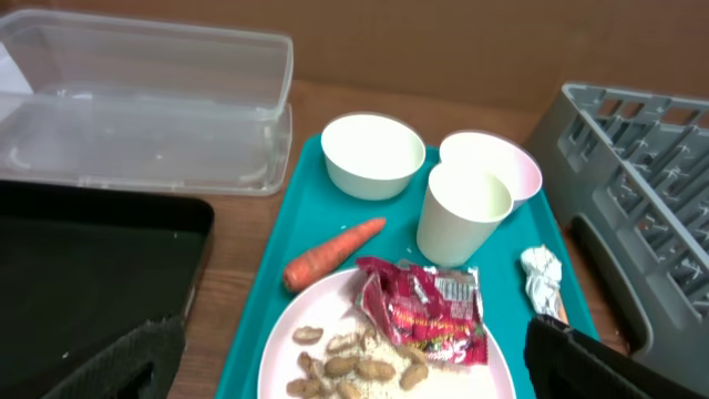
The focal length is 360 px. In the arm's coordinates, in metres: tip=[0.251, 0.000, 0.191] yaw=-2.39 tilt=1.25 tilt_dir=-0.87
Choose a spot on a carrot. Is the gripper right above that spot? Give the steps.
Carrot: pixel (326, 256)
Going straight down, the gripper lands: below the picture
Error right in the picture ≈ 0.000 m
Error up in the picture ≈ 0.146 m
Picture right, in the arm's axes = (cos(yaw), sin(yaw)) = (cos(-2.39), sin(-2.39)) = (-0.731, -0.683)
Picture up, in the arm's axes = (-sin(yaw), cos(yaw)) = (0.683, -0.731)
Move = error right × picture right + error up × picture up = 0.000 × (-0.731, -0.683) + 0.146 × (0.683, -0.731) = (0.100, -0.107) m
New position = tip + move = (0.251, 0.000) + (0.100, -0.107) = (0.351, -0.107) m
Distance to move = √(0.100² + (-0.107)²) = 0.146 m
Lined up (within 0.02 m)? 0.146 ≥ 0.02, so no
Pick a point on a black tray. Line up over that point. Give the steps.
Black tray: pixel (104, 249)
Going straight down, the gripper lands: below the picture
Error right in the picture ≈ -0.198 m
Error up in the picture ≈ 0.150 m
Picture right, in the arm's axes = (cos(yaw), sin(yaw)) = (cos(-2.39), sin(-2.39)) = (-0.731, -0.683)
Picture up, in the arm's axes = (-sin(yaw), cos(yaw)) = (0.683, -0.731)
Move = error right × picture right + error up × picture up = -0.198 × (-0.731, -0.683) + 0.150 × (0.683, -0.731) = (0.247, 0.026) m
New position = tip + move = (0.251, 0.000) + (0.247, 0.026) = (0.498, 0.026) m
Distance to move = √(0.247² + 0.026²) = 0.248 m
Lined up already (within 0.02 m)? 0.248 ≥ 0.02, so no
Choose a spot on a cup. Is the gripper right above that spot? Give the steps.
Cup: pixel (469, 198)
Going straight down, the gripper lands: below the picture
Error right in the picture ≈ 0.134 m
Error up in the picture ≈ 0.210 m
Picture right, in the arm's axes = (cos(yaw), sin(yaw)) = (cos(-2.39), sin(-2.39)) = (-0.731, -0.683)
Picture up, in the arm's axes = (-sin(yaw), cos(yaw)) = (0.683, -0.731)
Move = error right × picture right + error up × picture up = 0.134 × (-0.731, -0.683) + 0.210 × (0.683, -0.731) = (0.045, -0.245) m
New position = tip + move = (0.251, 0.000) + (0.045, -0.245) = (0.296, -0.245) m
Distance to move = √(0.045² + (-0.245)²) = 0.249 m
Lined up (within 0.02 m)? 0.249 ≥ 0.02, so no
